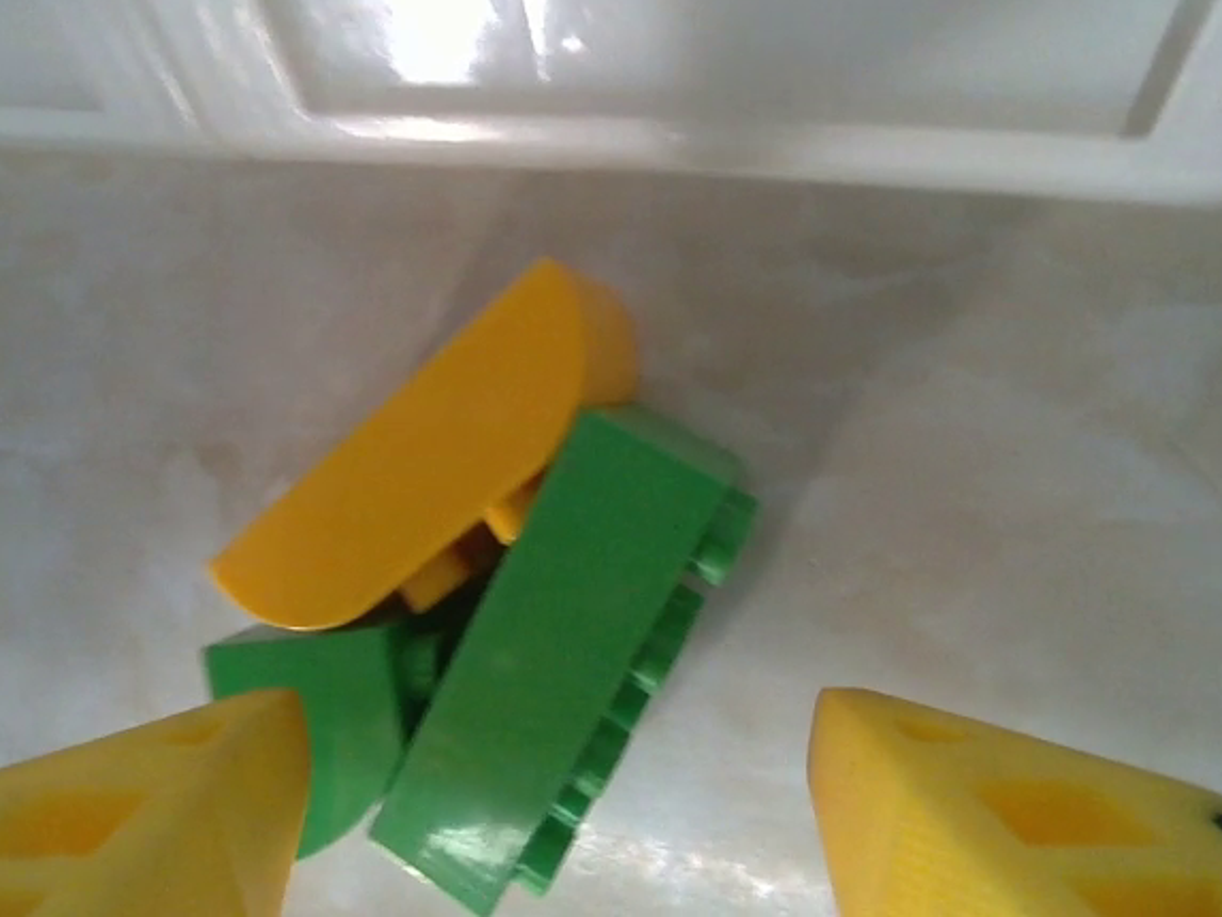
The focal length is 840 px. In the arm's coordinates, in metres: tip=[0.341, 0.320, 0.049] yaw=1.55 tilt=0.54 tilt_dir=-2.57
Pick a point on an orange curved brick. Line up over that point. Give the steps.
Orange curved brick: at (376, 523)
Where the gripper would land: (578, 709)
Error right in the image ≈ -0.026 m
Error up in the image ≈ 0.021 m
Image right, in the arm's axes = (cos(yaw), sin(yaw)) = (cos(1.55), sin(1.55)) = (0.021, 1.000)
Image up, in the arm's axes = (-sin(yaw), cos(yaw)) = (-1.000, 0.021)
Move = error right · image right + error up · image up = -0.026 · (0.021, 1.000) + 0.021 · (-1.000, 0.021) = (-0.022, -0.026) m
Goal = tip + move = (0.341, 0.320) + (-0.022, -0.026) = (0.319, 0.294) m
Length of the move = √((-0.022)² + (-0.026)²) = 0.034 m
Lined up before the move (within 0.02 m)? 0.034 ≥ 0.02, so no
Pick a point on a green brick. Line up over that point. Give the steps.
Green brick: at (585, 617)
Where the gripper would land: (578, 709)
Error right in the image ≈ 0.001 m
Error up in the image ≈ 0.011 m
Image right, in the arm's axes = (cos(yaw), sin(yaw)) = (cos(1.55), sin(1.55)) = (0.021, 1.000)
Image up, in the arm's axes = (-sin(yaw), cos(yaw)) = (-1.000, 0.021)
Move = error right · image right + error up · image up = 0.001 · (0.021, 1.000) + 0.011 · (-1.000, 0.021) = (-0.011, 0.001) m
Goal = tip + move = (0.341, 0.320) + (-0.011, 0.001) = (0.330, 0.321) m
Length of the move = √((-0.011)² + 0.001²) = 0.011 m
Lined up before the move (within 0.02 m)? 0.011 < 0.02, so yes
